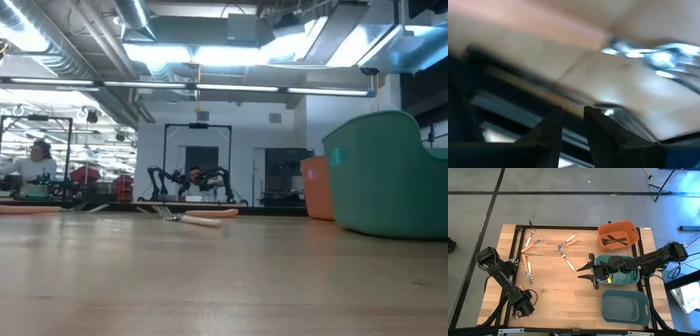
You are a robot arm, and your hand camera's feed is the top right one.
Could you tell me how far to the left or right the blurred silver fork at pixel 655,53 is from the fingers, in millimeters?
60 millimeters right
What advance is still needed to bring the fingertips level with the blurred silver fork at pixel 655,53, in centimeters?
roughly 1.3 centimeters
